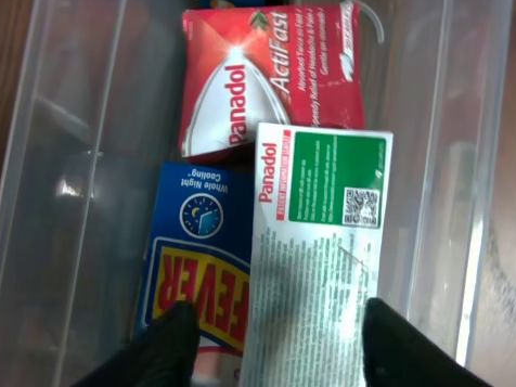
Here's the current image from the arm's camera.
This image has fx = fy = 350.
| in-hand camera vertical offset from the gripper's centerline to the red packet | up by 4.7 cm |
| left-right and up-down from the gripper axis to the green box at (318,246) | right by 1.7 cm / up by 0.1 cm |
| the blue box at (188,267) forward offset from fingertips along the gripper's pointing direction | 5.9 cm |
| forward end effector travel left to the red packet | 8.6 cm |
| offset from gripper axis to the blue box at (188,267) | left by 3.7 cm / down by 2.9 cm |
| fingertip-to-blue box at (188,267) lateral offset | left by 3.7 cm |
